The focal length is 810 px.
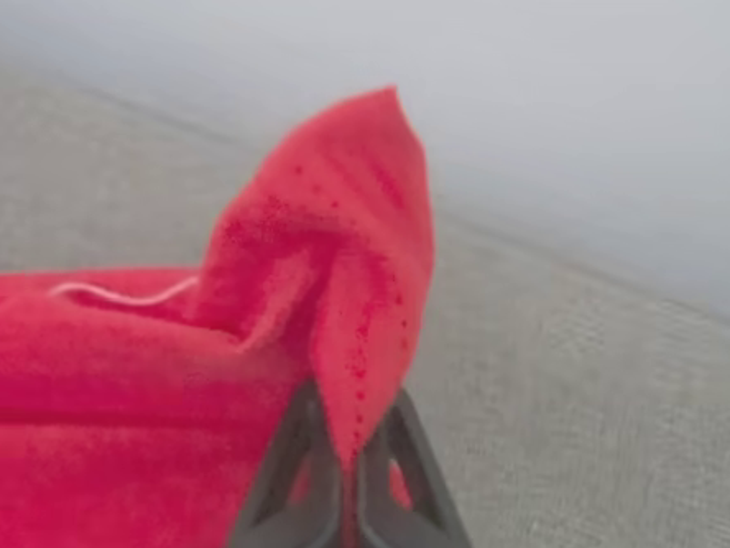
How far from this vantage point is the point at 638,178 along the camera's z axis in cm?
40.0

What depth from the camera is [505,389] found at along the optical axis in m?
0.28

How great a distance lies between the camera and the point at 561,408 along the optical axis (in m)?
0.28

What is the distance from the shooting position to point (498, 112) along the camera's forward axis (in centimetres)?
38.8

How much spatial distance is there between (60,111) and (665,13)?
0.24 meters

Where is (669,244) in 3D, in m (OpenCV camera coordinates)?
(0.160, -0.015, 0.434)

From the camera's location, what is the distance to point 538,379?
28.0cm

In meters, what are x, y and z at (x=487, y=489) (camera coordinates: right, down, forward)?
(0.038, 0.067, 0.257)

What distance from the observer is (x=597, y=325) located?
0.30 metres

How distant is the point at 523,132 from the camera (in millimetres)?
395

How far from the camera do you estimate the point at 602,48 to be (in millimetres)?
340

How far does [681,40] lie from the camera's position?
1.066ft

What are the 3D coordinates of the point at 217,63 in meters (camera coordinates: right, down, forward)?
(-0.074, -0.107, 0.411)

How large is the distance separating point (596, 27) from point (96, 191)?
208mm
